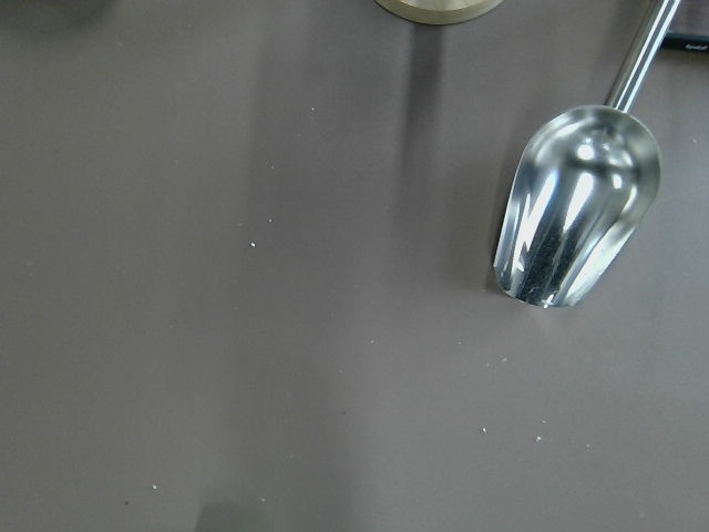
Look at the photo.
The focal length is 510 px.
I want to know how far the spot at pixel (232, 170) is from the camera. [metres] Number only.
0.408
how far is the spot at pixel (21, 288) from the spot at pixel (409, 304) in real life
[metres] Number only.
0.306
Is the separation between the spot at pixel (21, 288) and the camera under 0.9 meters? Reply YES or NO.
YES
What's the distance from my viewpoint to the spot at pixel (409, 304) in metres? Number only.
0.396
i need the depth for the spot at pixel (599, 109)
[metres] Number only.
0.366
distance from camera to the spot at pixel (23, 165) in metres? Number only.
0.413
In this photo, does the spot at pixel (371, 187) lie less than 0.6 meters from the point the shot was taken from? Reply YES or NO.
YES
From where this photo was taken, how far away is the spot at pixel (410, 269) in metres? Number only.
0.398
